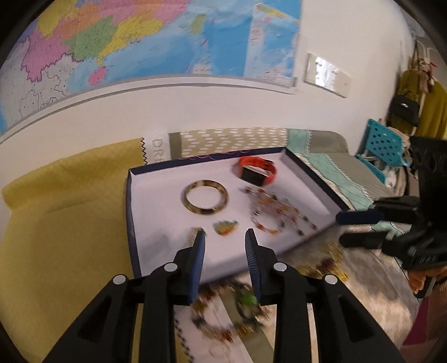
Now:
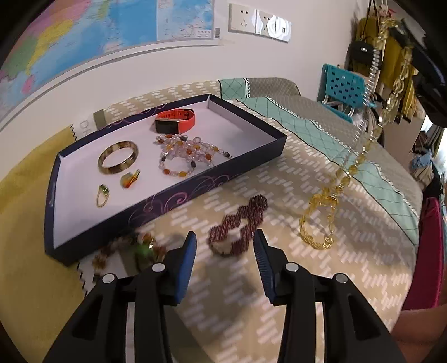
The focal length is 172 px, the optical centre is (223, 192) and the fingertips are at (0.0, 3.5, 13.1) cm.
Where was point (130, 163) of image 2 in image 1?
[221, 208]
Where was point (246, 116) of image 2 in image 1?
[317, 180]
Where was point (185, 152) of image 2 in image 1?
[274, 210]
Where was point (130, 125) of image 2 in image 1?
[212, 162]
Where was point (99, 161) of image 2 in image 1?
[183, 194]
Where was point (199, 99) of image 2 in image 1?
[274, 150]
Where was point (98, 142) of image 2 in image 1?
[177, 171]
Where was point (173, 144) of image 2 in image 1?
[263, 200]
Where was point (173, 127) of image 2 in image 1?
[256, 177]
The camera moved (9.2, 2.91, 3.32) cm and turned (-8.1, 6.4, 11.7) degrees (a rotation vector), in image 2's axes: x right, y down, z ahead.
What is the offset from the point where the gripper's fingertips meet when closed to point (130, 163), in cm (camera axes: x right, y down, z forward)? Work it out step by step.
Same point in image 1: (221, 208)
Lens distortion: too large to triangulate
Depth ≈ 19.1 cm
Right of the camera ≈ -11.8 cm
Down from the camera ≈ -3.7 cm
From the fingertips = (right, down, depth) - fingertips = (-11.8, -3.7, 19.1) - (0.0, 3.5, 13.1) = (-11.8, -7.2, 6.0) cm
Between the fingers? no
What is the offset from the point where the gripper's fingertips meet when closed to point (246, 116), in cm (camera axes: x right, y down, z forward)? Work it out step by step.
Same point in image 1: (317, 180)
Lens distortion: too large to triangulate
Depth ≈ 24.6 cm
Right of the camera ≈ 3.5 cm
Down from the camera ≈ -11.9 cm
From the fingertips = (right, down, depth) - fingertips = (3.5, -11.9, 24.6) - (0.0, 3.5, 13.1) = (3.5, -15.4, 11.5) cm
Between the fingers? no
